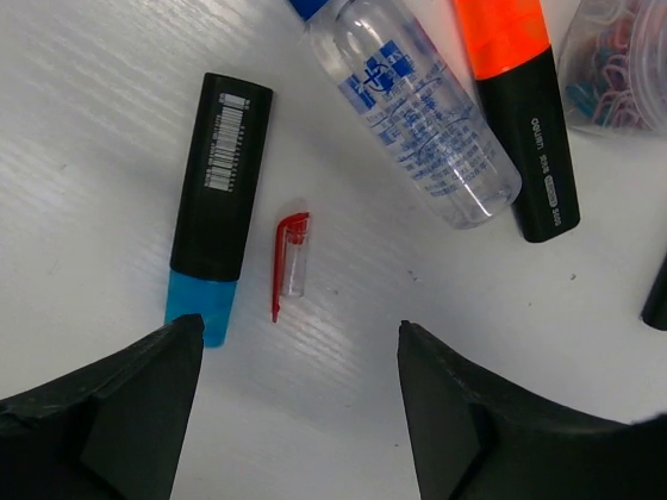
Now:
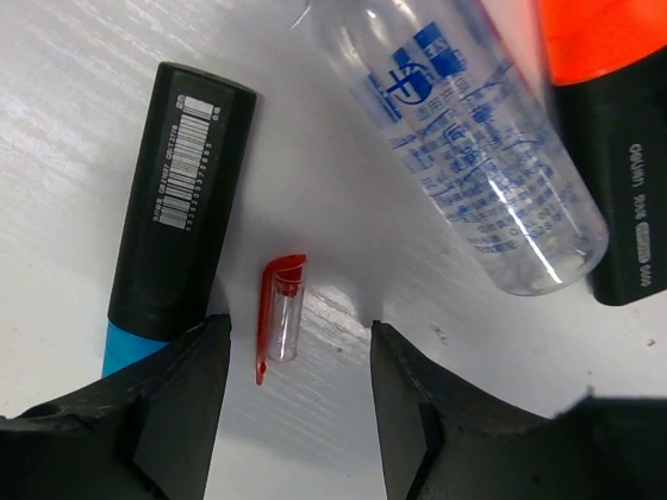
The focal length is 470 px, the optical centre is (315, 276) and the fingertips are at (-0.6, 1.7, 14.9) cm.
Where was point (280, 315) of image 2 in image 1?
[290, 261]
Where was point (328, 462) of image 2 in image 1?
[330, 392]
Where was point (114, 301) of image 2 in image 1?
[176, 251]
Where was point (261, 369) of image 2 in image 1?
[276, 308]
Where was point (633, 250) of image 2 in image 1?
[544, 197]
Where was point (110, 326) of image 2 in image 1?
[172, 273]
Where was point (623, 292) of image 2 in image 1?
[542, 231]
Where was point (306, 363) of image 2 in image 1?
[311, 302]
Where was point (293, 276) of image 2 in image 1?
[300, 228]
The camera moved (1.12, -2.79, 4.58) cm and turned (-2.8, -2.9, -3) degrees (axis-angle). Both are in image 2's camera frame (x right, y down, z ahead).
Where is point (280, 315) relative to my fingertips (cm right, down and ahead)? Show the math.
In image 1: (290, 261)
Lens distortion: small
Without the rotation = (290, 261) rotated by (2.8, 2.9, 3) degrees = (315, 237)
Shift in y = 237 - 315 = -78 px
Pixels from centre = 237 - 276 = -39 px
Depth = (focal length * move down - pixels from centre * move ahead) / shift = (470 * (-2.79) - (-39) * 4.58) / (-78) = (-1311.3 - (-178.62)) / (-78) = -1132.68 / (-78) = 14.5 cm
Right of the camera = (x - centre x) * depth / focal length = (280 - 315) * 14.5 / 470 = -1.1 cm
Down from the camera = (y - centre y) * depth / focal length = (315 - 276) * 14.5 / 470 = 1.2 cm
From the fingertips = (right, down, depth) - fingertips = (-1.1, 1.2, 14.5) - (-0.6, 1.7, 14.9) = (-0.5, -0.5, -0.4) cm
Between the fingers? yes
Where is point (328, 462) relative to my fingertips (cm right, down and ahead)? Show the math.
In image 1: (330, 392)
Lens distortion: small
Without the rotation = (330, 392) rotated by (2.8, 2.9, 3) degrees = (348, 369)
Shift in y = 369 - 462 = -93 px
Pixels from centre = 369 - 276 = 93 px
Depth = (focal length * move down - pixels from centre * move ahead) / shift = (470 * (-2.79) - 93 * 4.58) / (-93) = (-1311.3 - 425.94) / (-93) = -1737.24 / (-93) = 18.7 cm
Right of the camera = (x - centre x) * depth / focal length = (328 - 315) * 18.7 / 470 = 0.5 cm
Down from the camera = (y - centre y) * depth / focal length = (462 - 276) * 18.7 / 470 = 7.4 cm
From the fingertips = (right, down, depth) - fingertips = (0.5, 7.4, 18.7) - (-0.6, 1.7, 14.9) = (1.1, 5.7, 3.8) cm
Between the fingers? no
